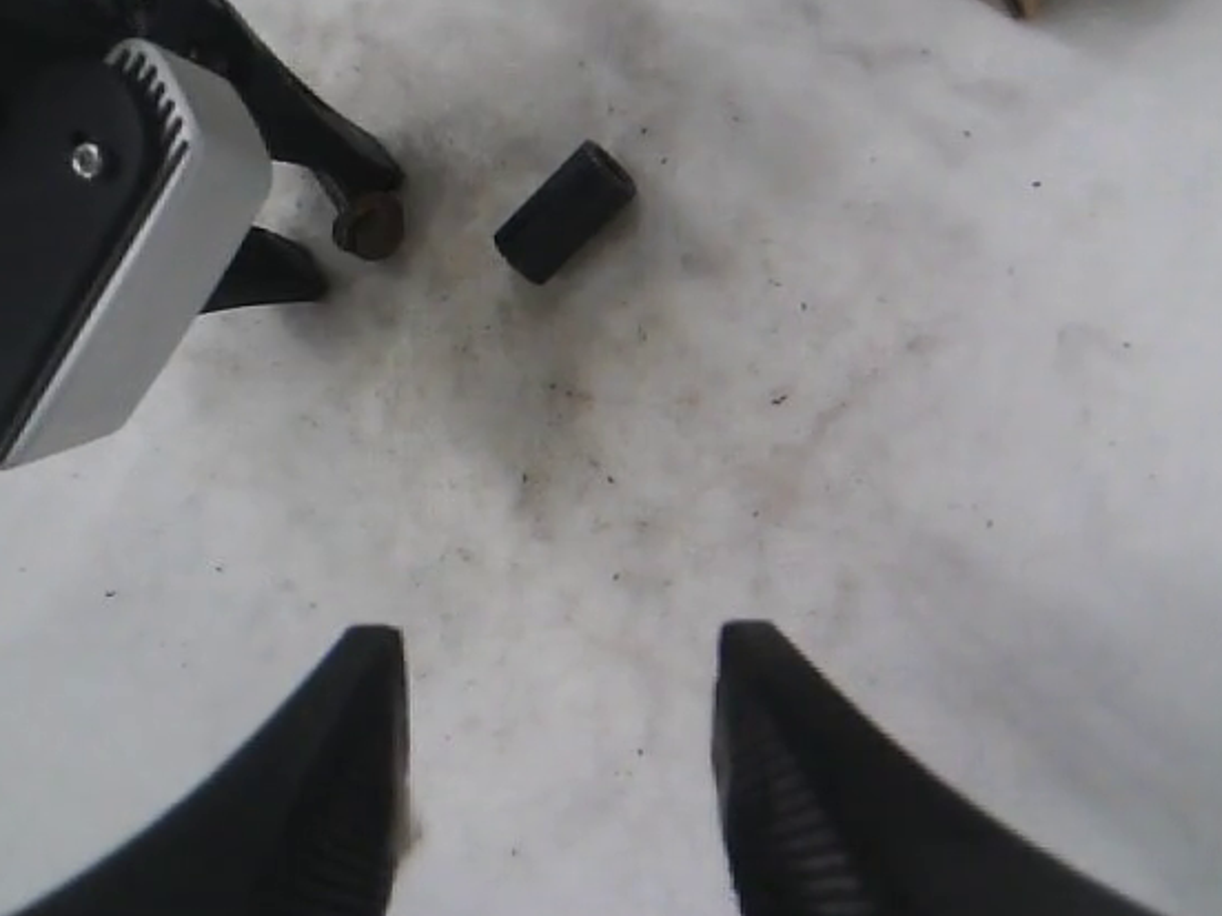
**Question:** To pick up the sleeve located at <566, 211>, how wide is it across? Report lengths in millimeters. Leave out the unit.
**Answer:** 18

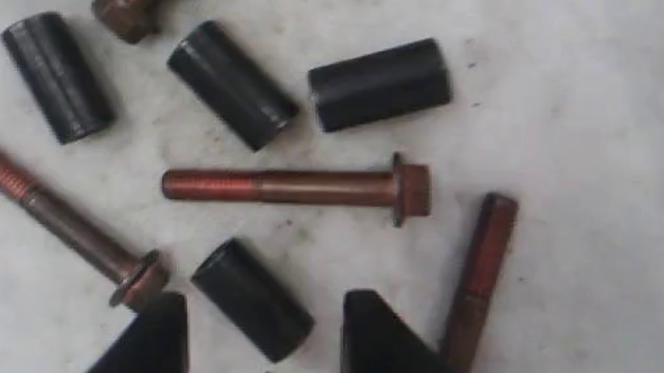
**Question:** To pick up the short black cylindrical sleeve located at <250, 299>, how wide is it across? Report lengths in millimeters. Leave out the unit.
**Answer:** 18

